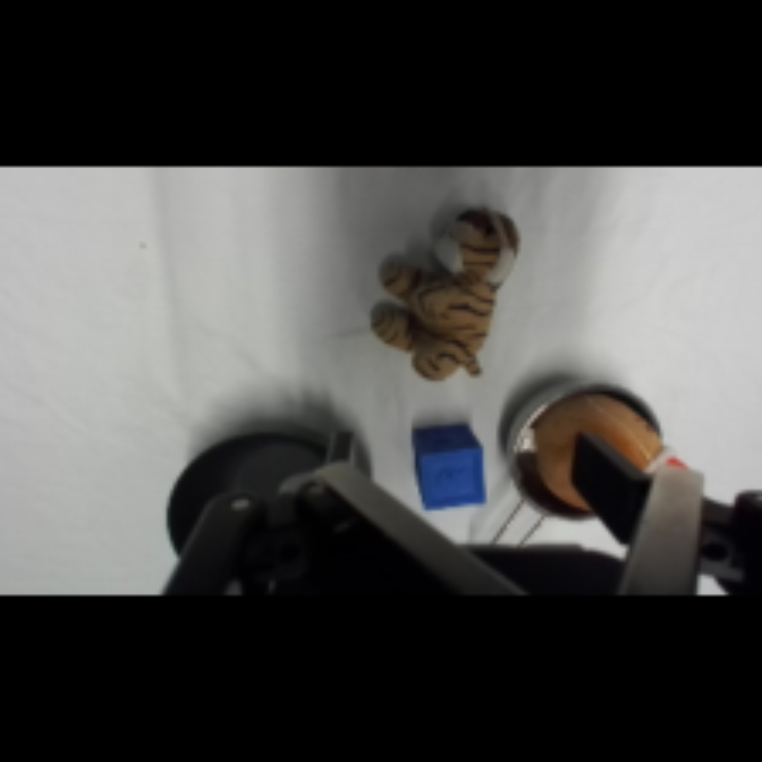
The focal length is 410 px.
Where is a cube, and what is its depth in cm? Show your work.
Position in the image: (447, 464)
Endpoints: (445, 428), (453, 506)
Apparent span = sqrt((453 - 445)^2 + (506 - 428)^2) = 78 px
Actual span ≈ 7.1 cm
Distance = focal length * actual span / apparent span = 410 * 7.1 / 78 = 37.3 cm
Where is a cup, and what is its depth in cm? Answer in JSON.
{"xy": [556, 443], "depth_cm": 35.7}
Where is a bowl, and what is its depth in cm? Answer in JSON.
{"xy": [246, 477], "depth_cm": 40.4}
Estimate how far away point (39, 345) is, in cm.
35.6
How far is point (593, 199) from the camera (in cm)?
34.6
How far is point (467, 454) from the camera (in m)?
0.358
